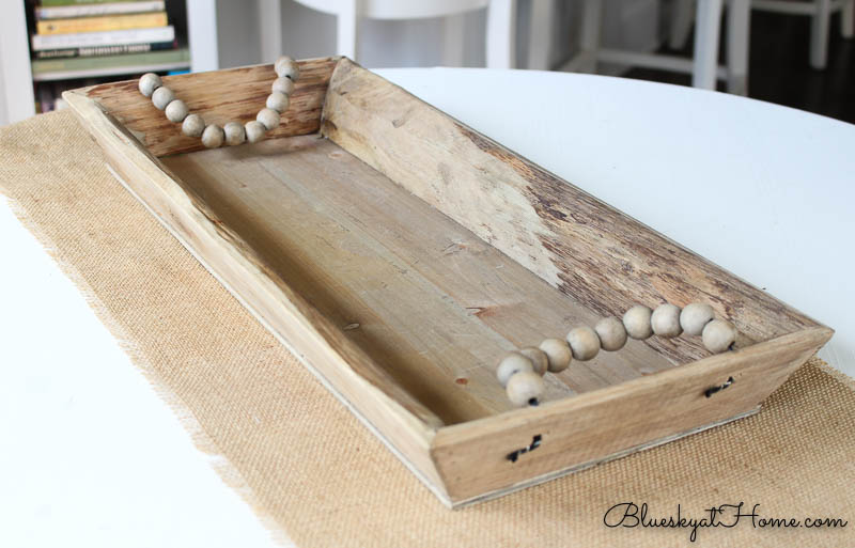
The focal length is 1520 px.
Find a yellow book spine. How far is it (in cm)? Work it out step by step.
Location: (102, 24)
Edge pixels: (36, 28), (166, 18)
Apparent span = sqrt((166 - 36)^2 + (28 - 18)^2) = 130 px
Physical span: about 19.0 cm
Depth = focal length * physical span / apparent span = 1520 * 19.0 / 130 = 222.2 cm
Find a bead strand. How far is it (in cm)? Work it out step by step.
Location: (607, 339)
Edge pixels: (496, 375), (729, 322)
Apparent span = sqrt((729 - 496)^2 + (375 - 322)^2) = 239 px
Physical span: about 15.9 cm
Depth = focal length * physical span / apparent span = 1520 * 15.9 / 239 = 101.1 cm
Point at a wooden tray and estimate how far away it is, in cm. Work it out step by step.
Location: (438, 272)
Edge pixels: (64, 96), (754, 411)
Apparent span = sqrt((754 - 64)^2 + (411 - 96)^2) = 759 px
Physical span: about 58.4 cm
Depth = focal length * physical span / apparent span = 1520 * 58.4 / 759 = 117.0 cm
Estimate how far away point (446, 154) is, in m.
1.314
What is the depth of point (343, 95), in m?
1.468
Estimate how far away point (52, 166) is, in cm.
138.7
